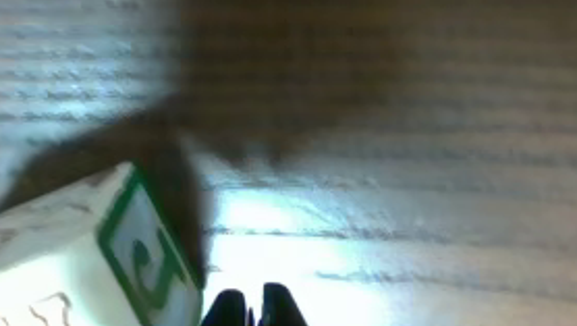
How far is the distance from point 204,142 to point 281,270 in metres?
0.028

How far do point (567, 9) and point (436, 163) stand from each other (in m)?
0.033

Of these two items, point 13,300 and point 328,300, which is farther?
point 328,300

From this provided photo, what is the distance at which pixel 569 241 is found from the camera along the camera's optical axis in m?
0.124

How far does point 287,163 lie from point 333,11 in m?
0.027

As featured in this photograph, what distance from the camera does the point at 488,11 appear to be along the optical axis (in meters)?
0.109

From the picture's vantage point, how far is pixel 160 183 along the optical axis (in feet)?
0.390

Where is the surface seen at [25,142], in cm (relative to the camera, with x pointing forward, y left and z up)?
(11.6, 4.6, 0.4)

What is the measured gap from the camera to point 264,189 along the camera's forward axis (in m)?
0.120

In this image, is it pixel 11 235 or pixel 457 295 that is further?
pixel 457 295

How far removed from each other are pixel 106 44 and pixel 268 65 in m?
0.027

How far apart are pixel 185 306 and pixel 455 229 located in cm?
4.9

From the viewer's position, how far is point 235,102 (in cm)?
11.4

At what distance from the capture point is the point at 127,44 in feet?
0.361

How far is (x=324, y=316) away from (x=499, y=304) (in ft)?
0.104

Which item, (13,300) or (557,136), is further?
(557,136)

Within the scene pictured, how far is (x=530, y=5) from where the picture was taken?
109 mm

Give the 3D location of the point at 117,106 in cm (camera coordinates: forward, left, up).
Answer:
(11.4, 3.0, 1.0)

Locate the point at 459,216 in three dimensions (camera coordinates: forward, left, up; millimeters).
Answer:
(122, -30, -9)

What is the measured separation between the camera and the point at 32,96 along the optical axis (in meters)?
0.113

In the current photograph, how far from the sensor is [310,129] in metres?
0.116
